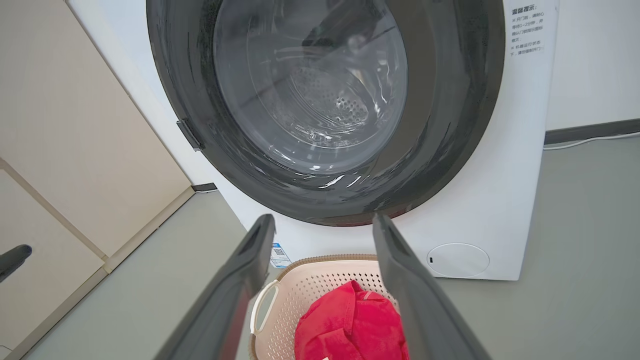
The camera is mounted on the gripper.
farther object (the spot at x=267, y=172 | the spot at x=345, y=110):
the spot at x=267, y=172
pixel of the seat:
can't see any seat
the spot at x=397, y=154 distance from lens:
38.6 centimeters
